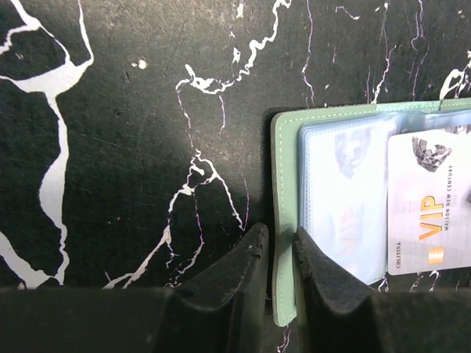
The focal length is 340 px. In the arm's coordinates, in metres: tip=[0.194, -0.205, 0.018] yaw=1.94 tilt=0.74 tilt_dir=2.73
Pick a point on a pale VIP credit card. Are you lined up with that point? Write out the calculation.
Pale VIP credit card: at (440, 160)
Where the gripper would land if lowered vertically: (278, 231)
Gap right in the image: about 0.089 m
Gap up in the image: about 0.022 m
Image right, in the arm's axes = (cos(yaw), sin(yaw)) = (cos(1.94), sin(1.94)) = (-0.361, 0.933)
Image up, in the arm's axes = (-sin(yaw), cos(yaw)) = (-0.933, -0.361)
Move = gap right * image right + gap up * image up = 0.089 * (-0.361, 0.933) + 0.022 * (-0.933, -0.361) = (-0.053, 0.075) m
Goal = tip + move = (0.194, -0.205) + (-0.053, 0.075) = (0.141, -0.130) m
Length of the move = sqrt((-0.053)^2 + 0.075^2) = 0.092 m
Lined up (within 0.02 m)? 0.092 >= 0.02, so no
